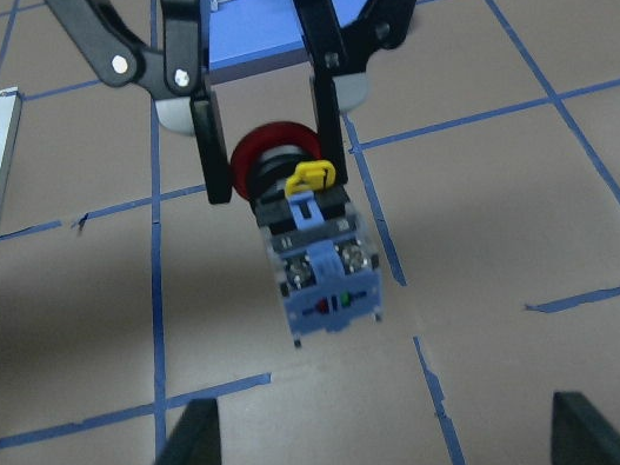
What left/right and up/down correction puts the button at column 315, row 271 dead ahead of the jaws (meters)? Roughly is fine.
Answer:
0.02 to the left, 0.04 up
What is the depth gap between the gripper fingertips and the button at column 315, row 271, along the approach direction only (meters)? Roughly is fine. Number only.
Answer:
0.02
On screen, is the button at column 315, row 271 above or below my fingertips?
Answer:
above
